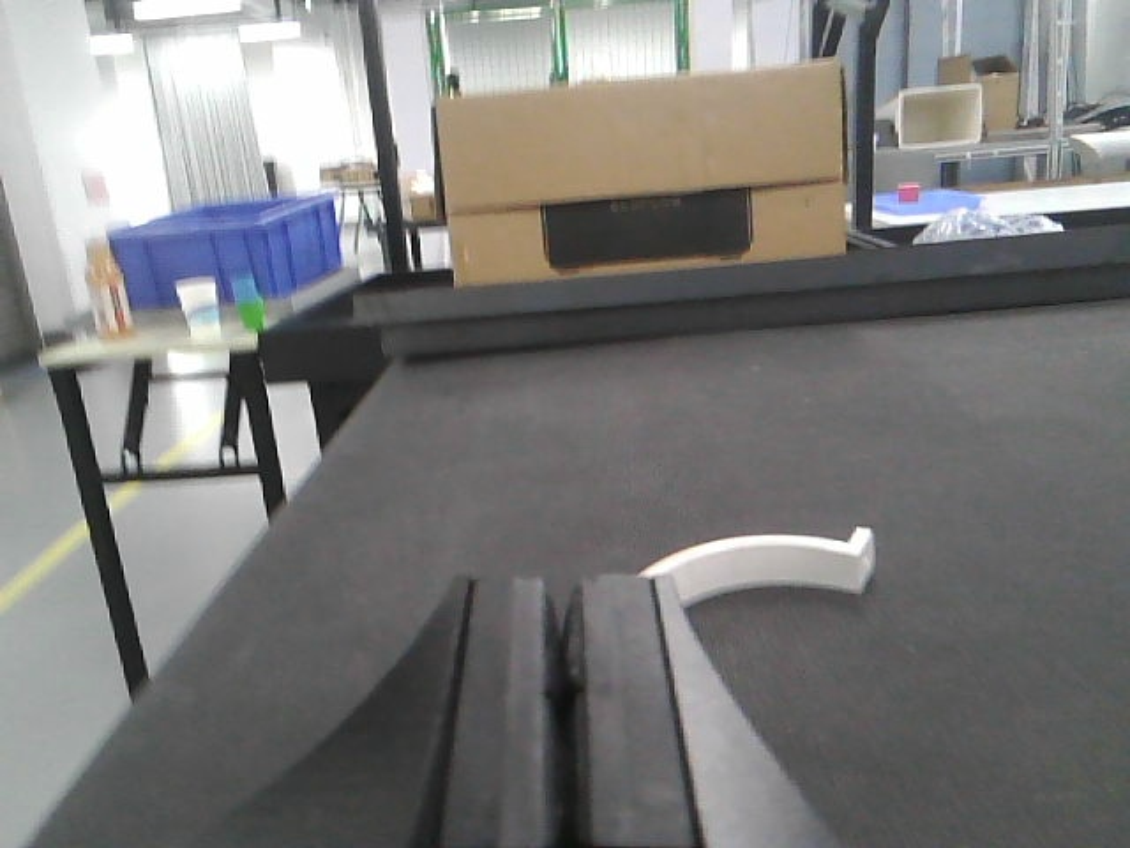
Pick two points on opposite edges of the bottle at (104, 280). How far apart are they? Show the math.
True size ≈ 18.7 cm
Endpoints: (96, 240), (117, 336)
Size in the image = √((117 - 96)² + (336 - 240)²) = 98 px
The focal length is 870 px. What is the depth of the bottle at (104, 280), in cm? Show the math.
Depth = focal length · true size / size in the image = 870 · 18.7 / 98 = 166.0 cm
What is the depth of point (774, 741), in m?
0.349
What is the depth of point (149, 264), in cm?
174.8
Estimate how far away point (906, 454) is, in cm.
61.4
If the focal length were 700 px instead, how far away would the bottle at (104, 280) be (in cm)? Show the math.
Depth = focal length · true size / size in the image = 700 · 18.7 / 98 = 133.6 cm
